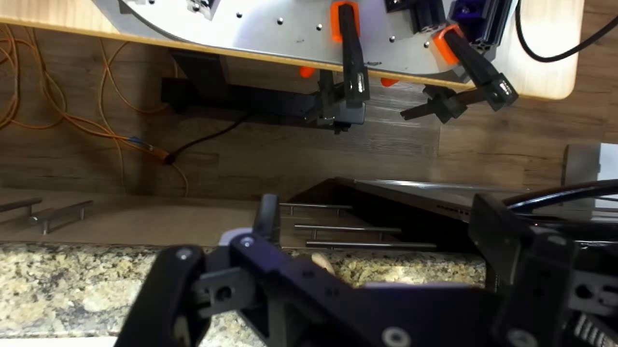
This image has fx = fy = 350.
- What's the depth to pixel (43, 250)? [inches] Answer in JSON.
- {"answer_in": 15}
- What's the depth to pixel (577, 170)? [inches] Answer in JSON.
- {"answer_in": 56}
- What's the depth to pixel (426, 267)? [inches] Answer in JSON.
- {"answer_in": 18}
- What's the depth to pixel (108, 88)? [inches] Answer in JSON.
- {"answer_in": 48}
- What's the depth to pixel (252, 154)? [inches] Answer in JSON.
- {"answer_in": 53}
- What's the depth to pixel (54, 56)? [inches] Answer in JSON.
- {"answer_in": 47}
